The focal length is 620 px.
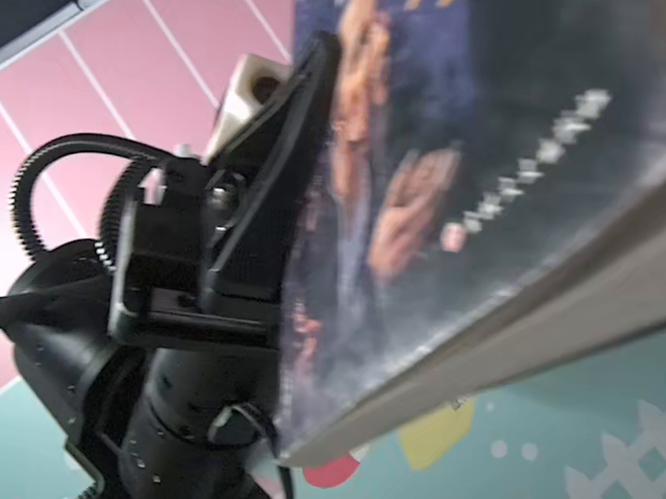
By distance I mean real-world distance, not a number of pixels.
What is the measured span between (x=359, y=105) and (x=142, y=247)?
0.101 metres

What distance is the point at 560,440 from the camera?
0.734 metres

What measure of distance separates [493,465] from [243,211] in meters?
0.631

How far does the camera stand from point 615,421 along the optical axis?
73.1 cm

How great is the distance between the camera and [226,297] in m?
0.215

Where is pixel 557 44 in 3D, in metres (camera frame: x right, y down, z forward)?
(0.028, -0.024, 0.073)

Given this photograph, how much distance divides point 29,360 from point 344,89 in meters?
0.214

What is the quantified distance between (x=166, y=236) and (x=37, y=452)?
640 millimetres

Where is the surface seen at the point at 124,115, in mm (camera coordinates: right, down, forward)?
(-249, -157, 798)

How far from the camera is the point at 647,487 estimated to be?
28.48 inches

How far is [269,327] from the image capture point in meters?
0.222

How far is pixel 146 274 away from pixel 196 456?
0.085 metres

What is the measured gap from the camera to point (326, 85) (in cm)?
19.0

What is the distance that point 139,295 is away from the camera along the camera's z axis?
0.221 m

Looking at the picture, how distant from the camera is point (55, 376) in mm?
303

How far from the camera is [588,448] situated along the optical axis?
28.80 inches

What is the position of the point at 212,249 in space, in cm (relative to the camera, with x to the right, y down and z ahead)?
(-3.8, -0.1, 21.6)
